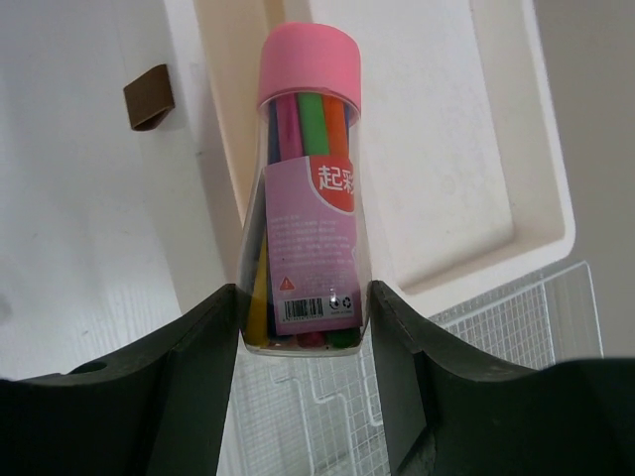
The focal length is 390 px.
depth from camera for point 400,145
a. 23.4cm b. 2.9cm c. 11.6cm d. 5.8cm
a
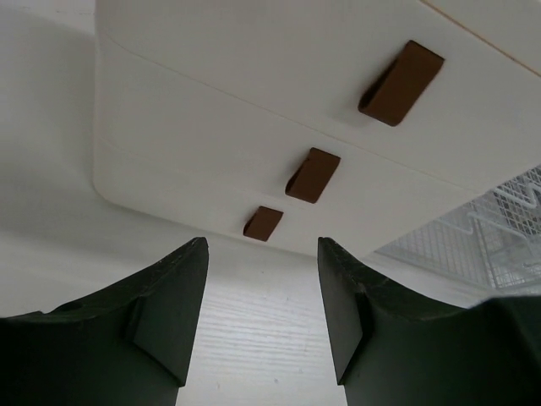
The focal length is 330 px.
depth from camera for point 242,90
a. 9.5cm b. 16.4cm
b
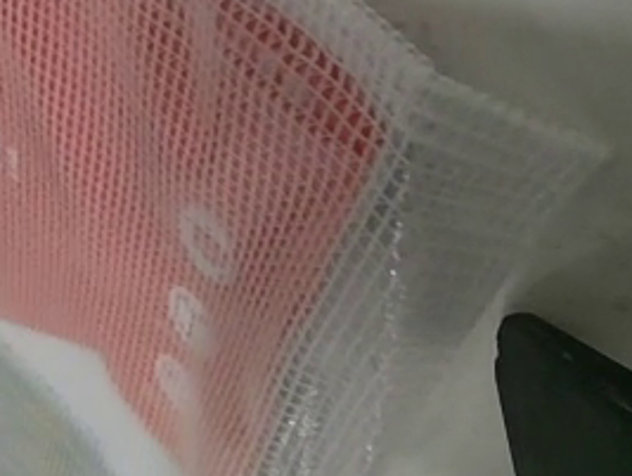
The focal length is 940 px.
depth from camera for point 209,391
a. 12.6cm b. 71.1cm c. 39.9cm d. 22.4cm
d
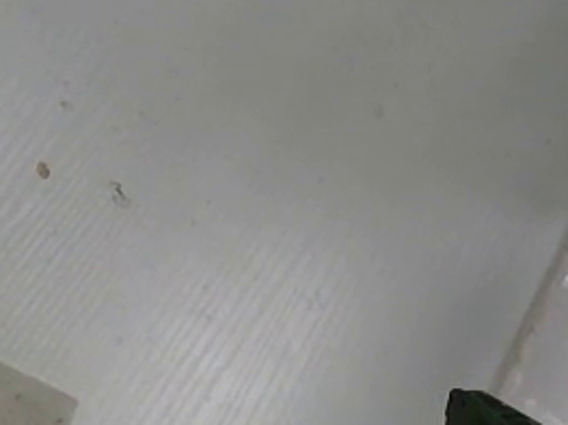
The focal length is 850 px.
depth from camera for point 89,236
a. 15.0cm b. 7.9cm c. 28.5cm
c
